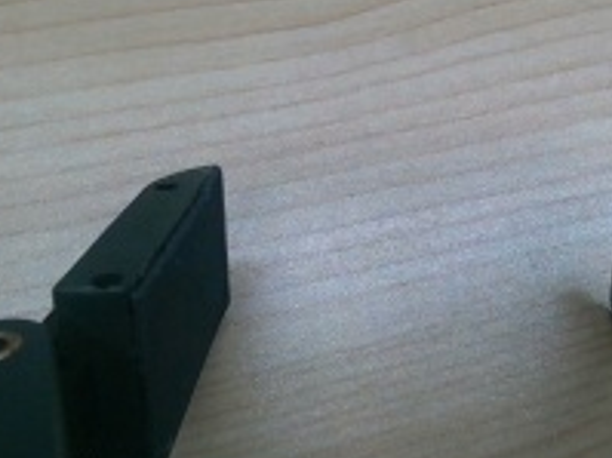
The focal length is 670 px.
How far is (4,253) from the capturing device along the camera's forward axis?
11.9 cm

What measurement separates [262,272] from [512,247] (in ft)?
0.143

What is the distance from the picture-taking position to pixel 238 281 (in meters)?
0.116

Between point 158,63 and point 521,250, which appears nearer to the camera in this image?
point 521,250

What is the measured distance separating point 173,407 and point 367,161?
0.062 m

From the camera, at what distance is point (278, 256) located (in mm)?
117

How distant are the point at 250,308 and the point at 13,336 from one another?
50 mm

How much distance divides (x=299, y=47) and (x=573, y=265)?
68 millimetres

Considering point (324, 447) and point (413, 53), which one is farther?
point (413, 53)

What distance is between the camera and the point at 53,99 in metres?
0.132

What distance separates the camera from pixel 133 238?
76 mm

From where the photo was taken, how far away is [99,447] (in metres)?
0.073

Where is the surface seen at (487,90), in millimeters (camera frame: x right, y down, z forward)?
(36, -28, 129)

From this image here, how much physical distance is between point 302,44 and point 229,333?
6.1 centimetres

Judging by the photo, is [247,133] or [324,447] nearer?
[324,447]

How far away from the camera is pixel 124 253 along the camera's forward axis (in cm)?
7.3

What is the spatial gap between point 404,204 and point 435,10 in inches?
1.84

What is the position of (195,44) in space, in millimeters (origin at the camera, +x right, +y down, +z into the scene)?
(-22, -38, 137)

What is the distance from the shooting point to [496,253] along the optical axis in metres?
0.115

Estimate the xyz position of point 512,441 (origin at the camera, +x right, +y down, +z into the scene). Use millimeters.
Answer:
(32, 32, 102)

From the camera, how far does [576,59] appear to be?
0.131 m
